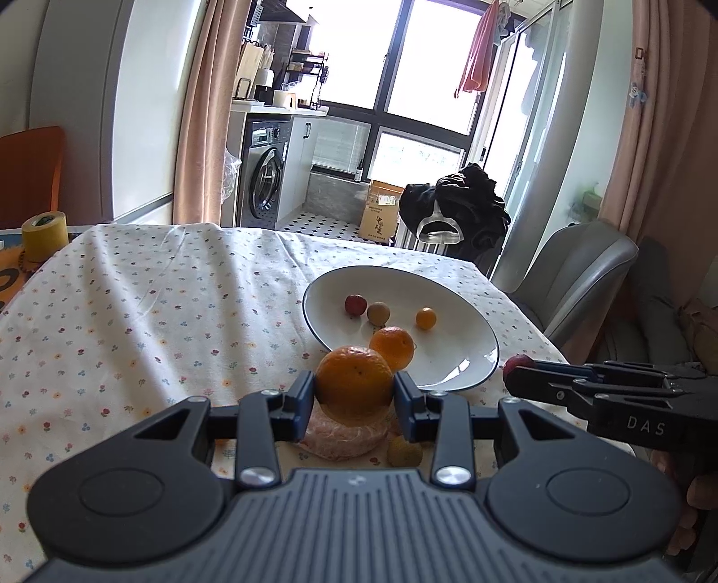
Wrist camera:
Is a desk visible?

Yes.

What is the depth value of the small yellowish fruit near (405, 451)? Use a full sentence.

The z-distance from the camera to the small yellowish fruit near (405, 451) is 0.22 meters.

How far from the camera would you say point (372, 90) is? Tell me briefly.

The camera's distance to point (372, 90) comes out to 2.44 meters.

